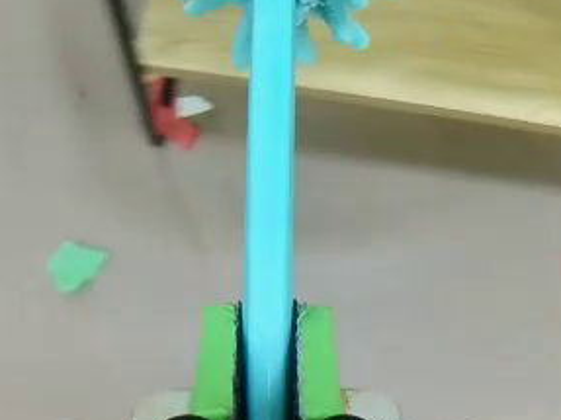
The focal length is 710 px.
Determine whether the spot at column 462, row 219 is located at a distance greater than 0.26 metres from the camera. yep
